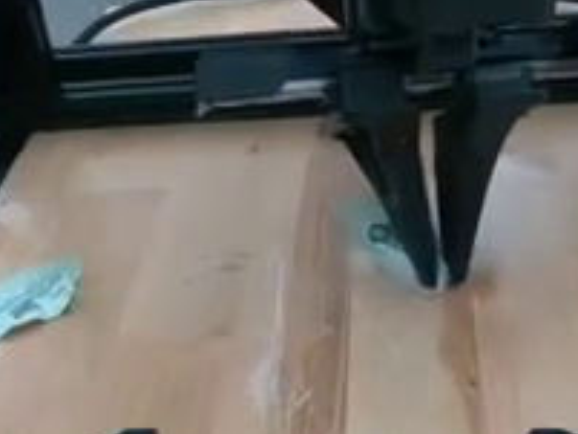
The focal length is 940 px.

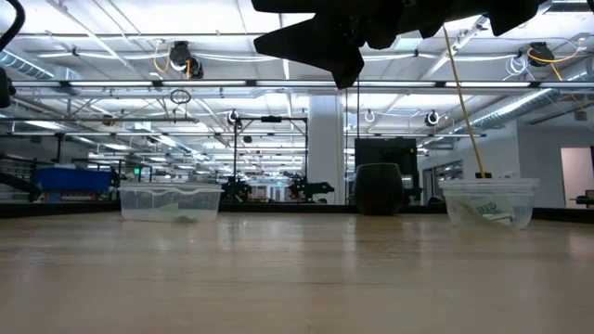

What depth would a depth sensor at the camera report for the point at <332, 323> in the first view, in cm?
36.3 centimetres
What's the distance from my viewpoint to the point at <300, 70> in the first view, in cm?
34.8 centimetres
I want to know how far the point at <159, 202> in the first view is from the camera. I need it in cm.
45.1 centimetres
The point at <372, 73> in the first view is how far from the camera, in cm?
34.9 centimetres
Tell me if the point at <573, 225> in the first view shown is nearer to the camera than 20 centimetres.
no
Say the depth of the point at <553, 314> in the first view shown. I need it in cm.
35.5 centimetres
